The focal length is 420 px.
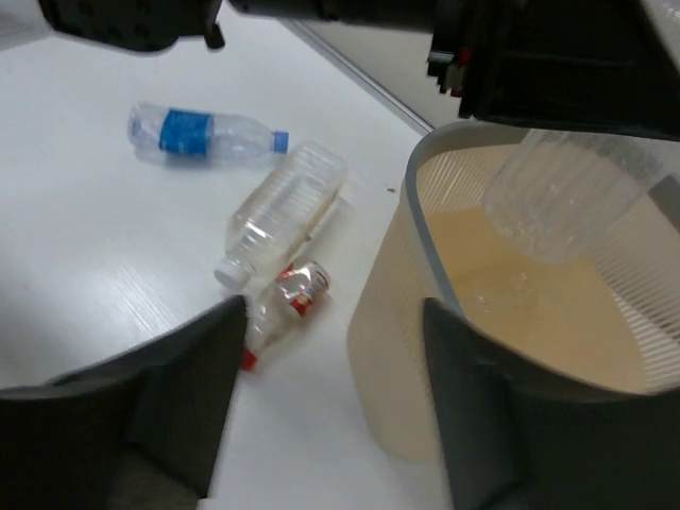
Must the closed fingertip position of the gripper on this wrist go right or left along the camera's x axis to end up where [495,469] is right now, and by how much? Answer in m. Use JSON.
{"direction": "right", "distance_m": 0.032}

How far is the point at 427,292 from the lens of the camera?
256 mm

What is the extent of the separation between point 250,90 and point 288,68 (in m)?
0.098

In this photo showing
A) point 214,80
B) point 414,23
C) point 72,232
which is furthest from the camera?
point 214,80

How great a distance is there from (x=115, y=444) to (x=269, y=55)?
811mm

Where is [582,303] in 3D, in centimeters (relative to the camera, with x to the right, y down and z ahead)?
(23.7, 5.2, 42.1)

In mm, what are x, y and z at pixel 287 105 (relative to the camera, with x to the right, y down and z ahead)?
(-106, -250, 710)

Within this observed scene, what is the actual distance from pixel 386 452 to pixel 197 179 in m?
0.439

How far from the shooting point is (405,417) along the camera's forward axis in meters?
0.376

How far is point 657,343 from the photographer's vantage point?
0.353 meters

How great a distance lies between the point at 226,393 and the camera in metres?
0.124

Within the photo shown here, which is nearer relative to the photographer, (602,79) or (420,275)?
(602,79)

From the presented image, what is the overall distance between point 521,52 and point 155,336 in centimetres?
46.5

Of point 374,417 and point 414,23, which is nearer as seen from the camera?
point 414,23

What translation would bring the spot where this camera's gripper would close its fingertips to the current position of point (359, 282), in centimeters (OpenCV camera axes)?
(2.0, 2.2, 42.2)

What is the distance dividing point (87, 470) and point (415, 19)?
0.188 m

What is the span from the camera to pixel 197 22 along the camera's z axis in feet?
0.626

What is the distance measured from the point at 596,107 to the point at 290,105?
0.620 meters

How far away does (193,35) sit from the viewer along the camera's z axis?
196mm

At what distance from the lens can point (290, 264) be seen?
518 mm

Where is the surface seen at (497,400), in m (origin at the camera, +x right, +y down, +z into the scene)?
(0.026, 0.026, 0.072)

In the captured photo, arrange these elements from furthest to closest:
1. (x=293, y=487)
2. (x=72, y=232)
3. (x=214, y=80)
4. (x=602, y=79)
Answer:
(x=214, y=80) → (x=72, y=232) → (x=293, y=487) → (x=602, y=79)

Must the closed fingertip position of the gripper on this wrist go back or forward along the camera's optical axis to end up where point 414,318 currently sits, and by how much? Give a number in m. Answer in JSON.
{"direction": "forward", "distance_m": 0.148}

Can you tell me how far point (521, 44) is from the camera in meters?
0.150

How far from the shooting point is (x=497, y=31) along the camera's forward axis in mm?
150

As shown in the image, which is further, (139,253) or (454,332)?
(139,253)

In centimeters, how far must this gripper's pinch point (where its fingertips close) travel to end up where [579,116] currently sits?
11.9
